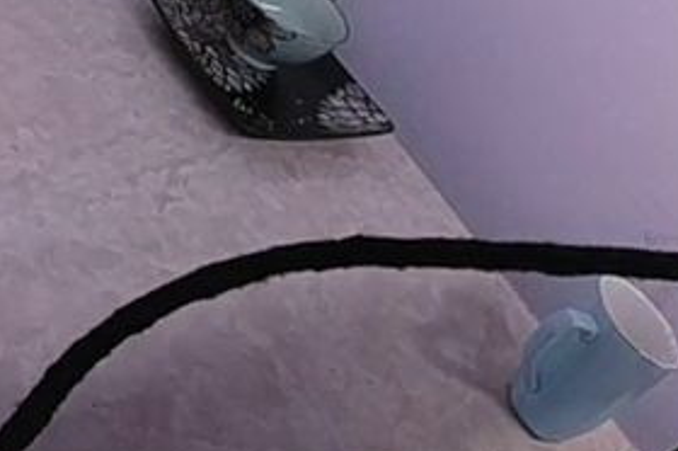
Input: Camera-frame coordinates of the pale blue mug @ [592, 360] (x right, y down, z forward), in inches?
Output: 5.9, 2.8, 21.8
